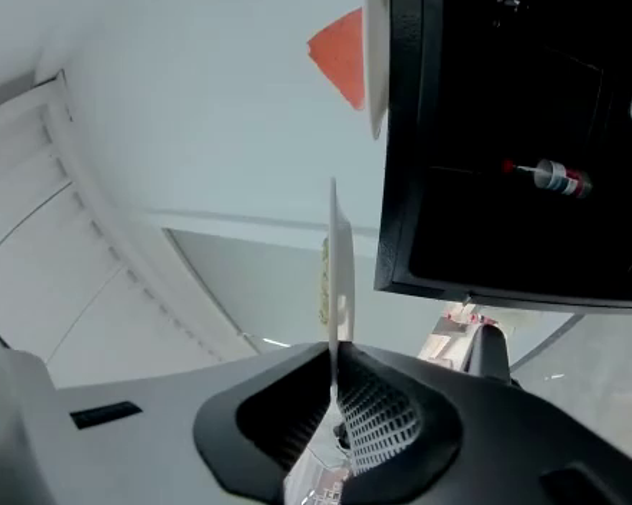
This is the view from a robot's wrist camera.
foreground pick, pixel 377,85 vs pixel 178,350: pixel 377,85
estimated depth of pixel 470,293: 205mm
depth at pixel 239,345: 2529mm
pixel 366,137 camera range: 467mm
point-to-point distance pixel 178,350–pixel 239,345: 730mm
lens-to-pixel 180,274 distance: 1751mm
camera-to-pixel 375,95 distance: 112mm
